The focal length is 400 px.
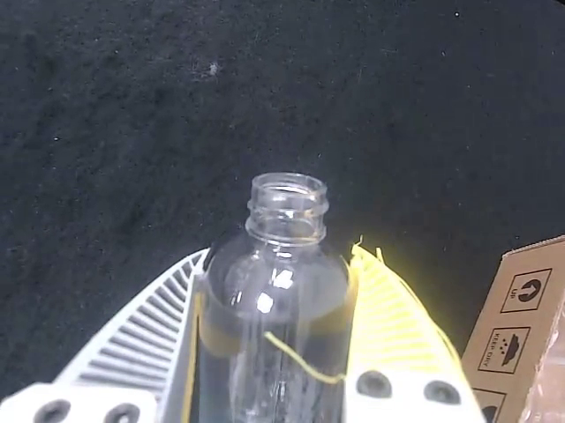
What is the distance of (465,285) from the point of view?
214 millimetres

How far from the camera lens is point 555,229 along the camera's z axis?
0.777 ft

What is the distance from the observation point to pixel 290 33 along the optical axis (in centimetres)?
24.2

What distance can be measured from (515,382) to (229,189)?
0.480 feet

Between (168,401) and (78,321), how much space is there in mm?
109

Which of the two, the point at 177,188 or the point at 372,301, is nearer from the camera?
the point at 372,301

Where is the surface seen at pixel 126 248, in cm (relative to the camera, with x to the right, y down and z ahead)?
(-6.6, 1.9, 18.1)

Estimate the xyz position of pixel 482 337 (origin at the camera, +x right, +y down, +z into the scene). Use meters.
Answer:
(0.102, 0.063, 0.195)

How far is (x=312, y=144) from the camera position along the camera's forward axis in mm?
218

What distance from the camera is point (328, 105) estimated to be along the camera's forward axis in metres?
0.23

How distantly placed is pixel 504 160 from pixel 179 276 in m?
0.22

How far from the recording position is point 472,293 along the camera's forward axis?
0.699 ft

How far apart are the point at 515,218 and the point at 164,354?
8.64 inches

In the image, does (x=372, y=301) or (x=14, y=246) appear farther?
(x=14, y=246)

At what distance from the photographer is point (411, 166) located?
0.23 m

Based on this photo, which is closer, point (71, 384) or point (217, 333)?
point (71, 384)

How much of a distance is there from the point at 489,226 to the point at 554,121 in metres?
0.10

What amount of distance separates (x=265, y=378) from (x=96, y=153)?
0.467 ft

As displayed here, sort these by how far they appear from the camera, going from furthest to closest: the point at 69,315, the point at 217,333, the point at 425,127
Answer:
the point at 425,127
the point at 69,315
the point at 217,333

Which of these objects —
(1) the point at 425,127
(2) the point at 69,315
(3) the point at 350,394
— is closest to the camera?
(3) the point at 350,394

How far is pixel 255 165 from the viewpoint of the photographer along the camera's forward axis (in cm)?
20.7

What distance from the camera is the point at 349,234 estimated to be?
0.21m

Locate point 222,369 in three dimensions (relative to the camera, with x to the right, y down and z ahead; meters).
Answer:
(-0.013, 0.042, 0.104)
